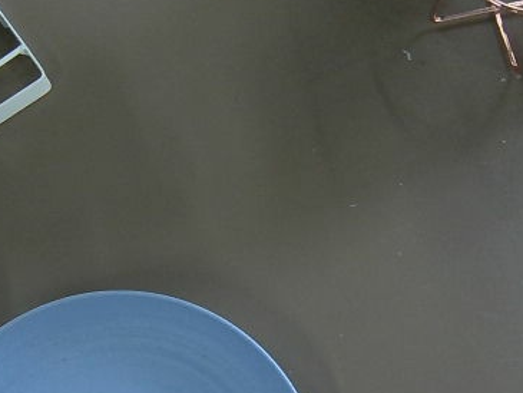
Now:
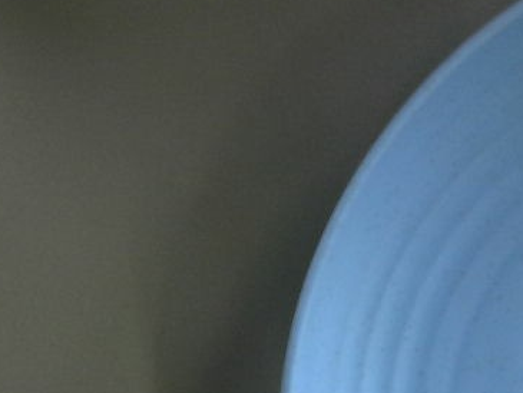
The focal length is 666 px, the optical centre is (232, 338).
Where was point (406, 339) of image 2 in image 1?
out of view
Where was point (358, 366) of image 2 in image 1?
out of view
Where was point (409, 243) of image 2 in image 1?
out of view
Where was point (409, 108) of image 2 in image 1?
out of view
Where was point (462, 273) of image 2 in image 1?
out of view
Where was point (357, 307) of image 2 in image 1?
out of view
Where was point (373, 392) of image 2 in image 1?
out of view
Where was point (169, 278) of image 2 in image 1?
out of view
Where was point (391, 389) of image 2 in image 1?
out of view
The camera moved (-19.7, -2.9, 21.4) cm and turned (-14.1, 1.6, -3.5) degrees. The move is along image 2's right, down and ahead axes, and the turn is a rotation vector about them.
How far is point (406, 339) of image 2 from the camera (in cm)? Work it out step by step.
Same point in image 1: out of view, so can't triangulate
Depth ≈ 16.7 cm
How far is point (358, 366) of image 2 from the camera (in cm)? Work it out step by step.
Same point in image 1: out of view, so can't triangulate
Depth ≈ 16.3 cm
